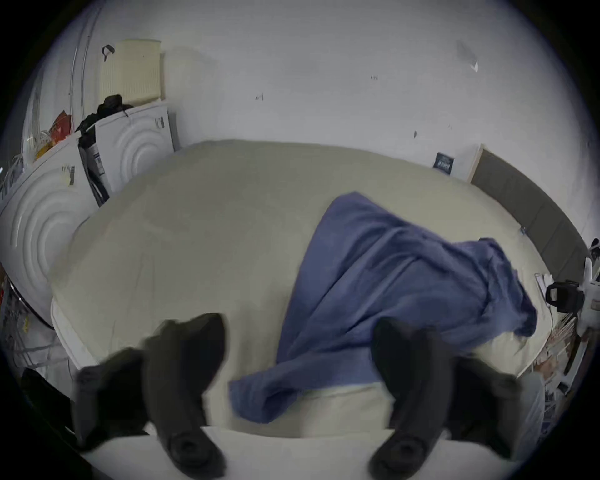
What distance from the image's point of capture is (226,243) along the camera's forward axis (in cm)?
28.5

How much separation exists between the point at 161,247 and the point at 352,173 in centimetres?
58.6

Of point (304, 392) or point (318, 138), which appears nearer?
point (304, 392)

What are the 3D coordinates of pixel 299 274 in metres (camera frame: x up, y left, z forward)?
(-0.046, 0.002, 0.241)

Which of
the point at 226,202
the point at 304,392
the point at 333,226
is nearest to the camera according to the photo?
the point at 304,392

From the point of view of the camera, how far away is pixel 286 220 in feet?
1.109

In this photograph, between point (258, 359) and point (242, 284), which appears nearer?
point (258, 359)

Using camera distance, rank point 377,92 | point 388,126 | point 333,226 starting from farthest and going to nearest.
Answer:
1. point 388,126
2. point 377,92
3. point 333,226

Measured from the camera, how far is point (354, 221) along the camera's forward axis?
30.2 centimetres

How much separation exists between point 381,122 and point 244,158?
0.822 m

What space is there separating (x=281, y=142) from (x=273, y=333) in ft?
3.177

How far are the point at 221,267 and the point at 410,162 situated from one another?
3.782 ft

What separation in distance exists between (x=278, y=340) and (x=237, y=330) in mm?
49

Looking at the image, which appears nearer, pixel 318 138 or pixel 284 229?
pixel 284 229

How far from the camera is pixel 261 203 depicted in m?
0.380

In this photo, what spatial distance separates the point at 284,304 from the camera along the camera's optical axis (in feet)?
0.708

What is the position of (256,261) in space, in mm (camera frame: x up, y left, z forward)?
(-31, 67, 263)

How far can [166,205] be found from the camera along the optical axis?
36.3cm

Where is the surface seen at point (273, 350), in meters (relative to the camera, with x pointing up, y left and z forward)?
(-0.122, 0.030, 0.172)

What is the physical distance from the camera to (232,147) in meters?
0.783

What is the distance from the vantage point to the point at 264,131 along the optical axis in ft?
3.035

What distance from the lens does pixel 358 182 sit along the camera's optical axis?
50.8cm

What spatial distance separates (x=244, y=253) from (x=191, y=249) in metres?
0.099
